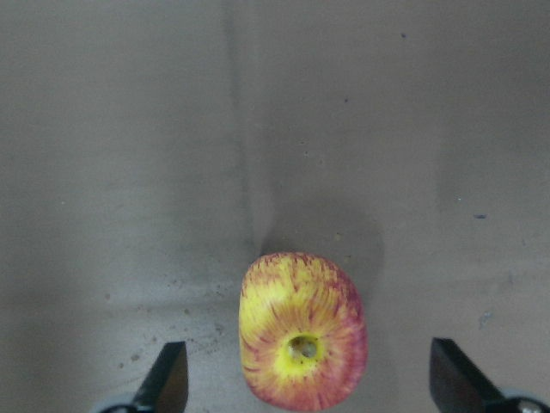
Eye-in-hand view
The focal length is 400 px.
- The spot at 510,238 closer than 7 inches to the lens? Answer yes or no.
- No.
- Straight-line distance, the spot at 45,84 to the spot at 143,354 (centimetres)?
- The direct distance between the spot at 45,84 and the spot at 143,354 works out to 16.3 centimetres.
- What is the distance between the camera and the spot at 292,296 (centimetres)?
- The spot at 292,296 is at a depth of 16.6 centimetres.
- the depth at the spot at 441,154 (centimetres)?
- The camera sees the spot at 441,154 at a depth of 22.5 centimetres.
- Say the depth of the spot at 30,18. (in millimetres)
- The distance from the camera to the spot at 30,18 is 220 millimetres.
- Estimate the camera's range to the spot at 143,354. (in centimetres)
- The spot at 143,354 lies at roughly 23.0 centimetres from the camera.
